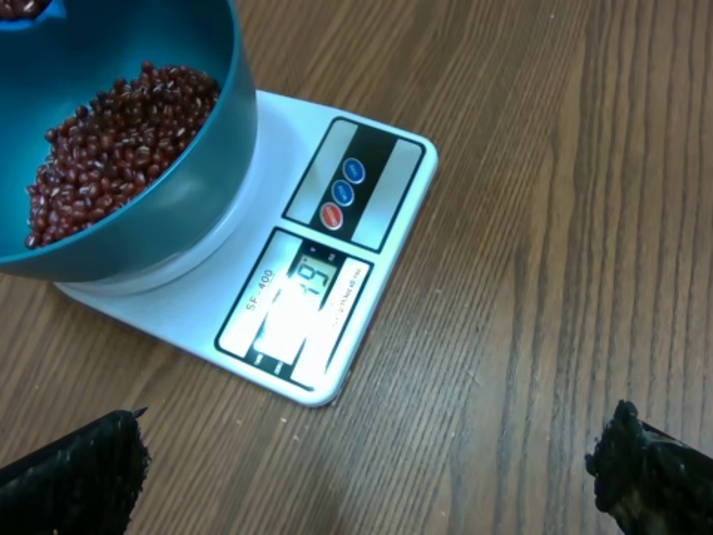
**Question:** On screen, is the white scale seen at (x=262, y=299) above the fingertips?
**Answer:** yes

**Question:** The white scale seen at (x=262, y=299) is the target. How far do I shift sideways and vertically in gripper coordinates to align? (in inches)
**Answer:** 2.3 inches left, then 1.8 inches down

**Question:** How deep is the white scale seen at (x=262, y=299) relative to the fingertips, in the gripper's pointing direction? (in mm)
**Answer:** 135 millimeters

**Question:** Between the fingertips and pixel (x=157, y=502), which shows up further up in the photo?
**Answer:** the fingertips

